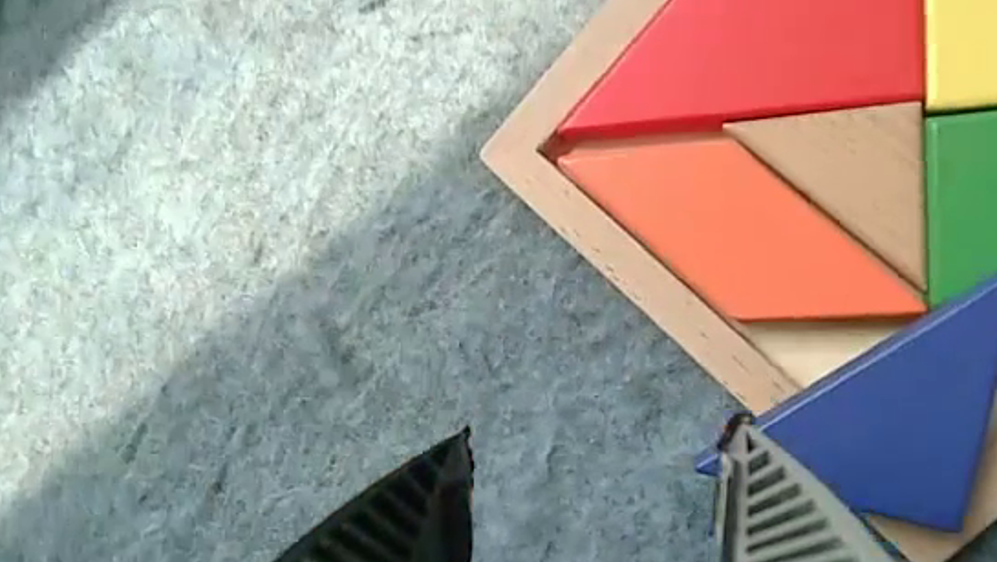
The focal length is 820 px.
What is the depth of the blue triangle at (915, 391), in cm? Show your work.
Actual size ≈ 2.9 cm
Opposite edges: (885, 341), (973, 485)
Size in pixels = √((973 − 885)² + (485 − 341)²) = 169 px
Depth = focal length × actual size / size in pixels = 820 × 2.9 / 169 = 14.1 cm
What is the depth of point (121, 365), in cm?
21.2
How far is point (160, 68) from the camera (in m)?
0.21
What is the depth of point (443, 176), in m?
0.18
